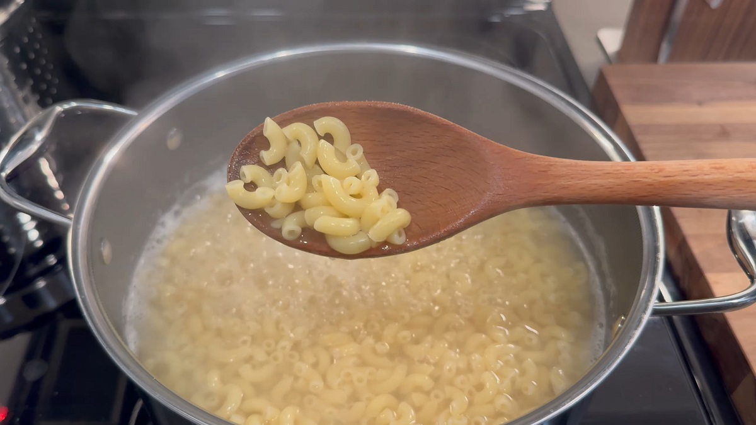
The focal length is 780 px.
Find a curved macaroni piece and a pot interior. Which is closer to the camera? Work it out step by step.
Curved macaroni piece: pixel (248, 196), depth ≈ 30.2 cm
Pot interior: pixel (341, 78), depth ≈ 37.6 cm
Comparison: 30.2 < 37.6
Answer: curved macaroni piece
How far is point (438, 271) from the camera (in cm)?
35.7
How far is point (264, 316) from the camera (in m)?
0.34
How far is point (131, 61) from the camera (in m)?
0.41
